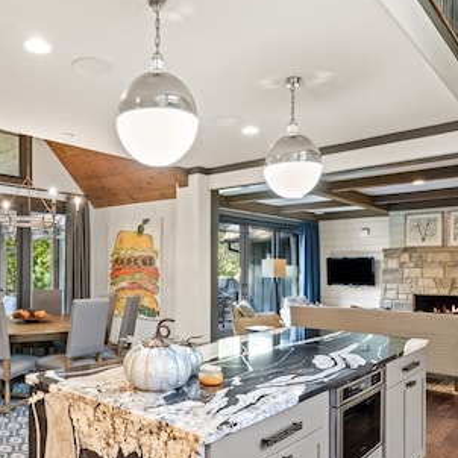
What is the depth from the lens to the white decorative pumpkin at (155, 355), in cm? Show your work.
Edges: (136, 389), (185, 343)
True size across the view ≈ 25.8 cm
Size in the image = √((185 − 136)² + (389 − 343)²) = 67 px
Focal length ≈ 470 px
Depth = focal length × true size ÷ size in the image = 470 × 25.8 ÷ 67 = 181.0 cm
